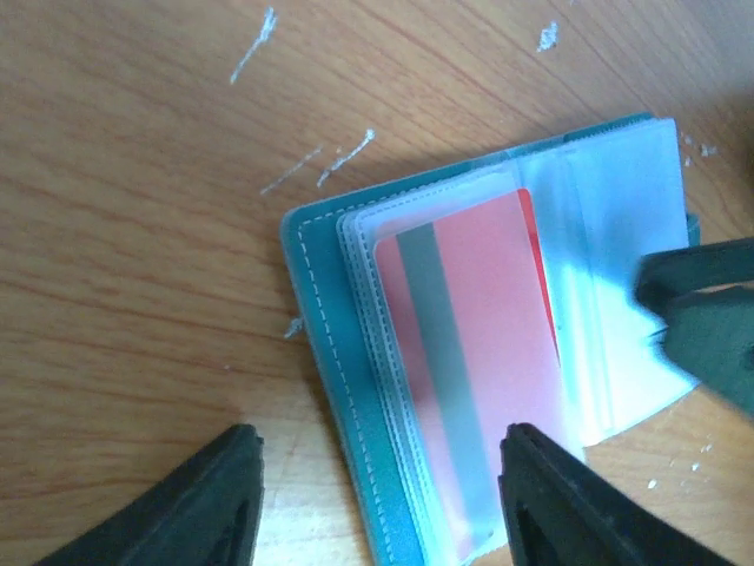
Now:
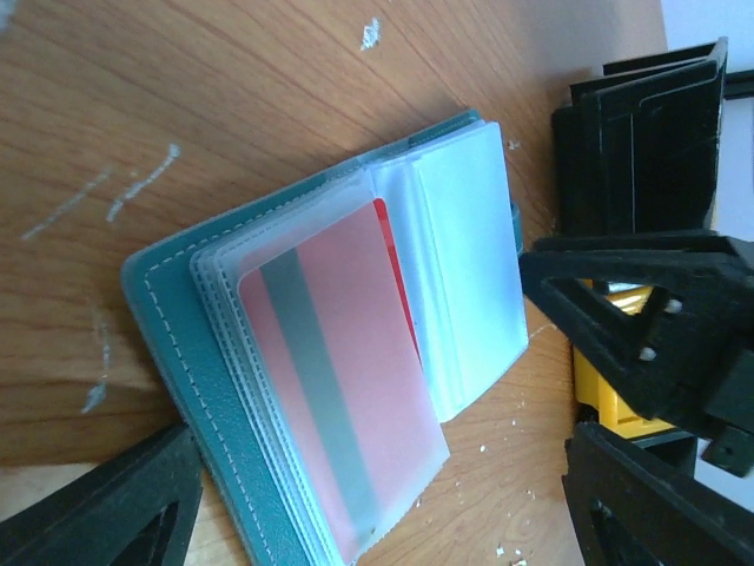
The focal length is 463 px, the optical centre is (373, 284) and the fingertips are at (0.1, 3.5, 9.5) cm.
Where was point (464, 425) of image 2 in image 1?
[628, 449]
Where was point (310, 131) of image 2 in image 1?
[484, 124]
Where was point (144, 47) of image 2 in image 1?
[355, 51]
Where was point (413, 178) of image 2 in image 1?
[564, 171]
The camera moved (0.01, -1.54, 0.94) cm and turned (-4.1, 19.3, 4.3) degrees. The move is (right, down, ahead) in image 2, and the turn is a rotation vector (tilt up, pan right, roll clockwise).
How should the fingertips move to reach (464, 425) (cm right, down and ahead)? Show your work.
Match in image 1: (628, 449)
Lens distortion: small
With the camera's turn undone = (628, 449) rotated by (4.1, -19.3, -4.3) degrees = (457, 385)
Disparity in y = 385 - 425 = -40 px
Pixels from centre = 385 - 284 = 101 px
Depth = (focal length * move down - pixels from centre * move ahead) / disparity = (463 * (-1.54) - 101 * 0.94) / (-40) = (-713.02 - 94.94) / (-40) = -807.96 / (-40) = 20.2 cm
Right of the camera = (x - centre x) * depth / focal length = (464 - 373) * 20.2 / 463 = 4.0 cm
Down from the camera = (y - centre y) * depth / focal length = (425 - 284) * 20.2 / 463 = 6.2 cm
Offset = (right, down, depth) - fingertips = (4.0, 6.2, 20.2) - (0.1, 3.5, 9.5) = (3.9, 2.7, 10.7) cm
If I closed now, would that point be between the fingertips? no
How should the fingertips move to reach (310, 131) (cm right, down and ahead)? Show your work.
Match in image 1: (484, 124)
Lens distortion: small
With the camera's turn undone = (484, 124) rotated by (4.1, -19.3, -4.3) degrees = (313, 87)
Disparity in y = 87 - 131 = -44 px
Pixels from centre = 87 - 284 = -197 px
Depth = (focal length * move down - pixels from centre * move ahead) / disparity = (463 * (-1.54) - (-197) * 0.94) / (-44) = (-713.02 - (-185.18)) / (-44) = -527.84 / (-44) = 12.0 cm
Right of the camera = (x - centre x) * depth / focal length = (310 - 373) * 12.0 / 463 = -1.6 cm
Down from the camera = (y - centre y) * depth / focal length = (131 - 284) * 12.0 / 463 = -4.0 cm
Offset = (right, down, depth) - fingertips = (-1.6, -4.0, 12.0) - (0.1, 3.5, 9.5) = (-1.7, -7.5, 2.5) cm
If I closed now, would that point be between the fingertips? no
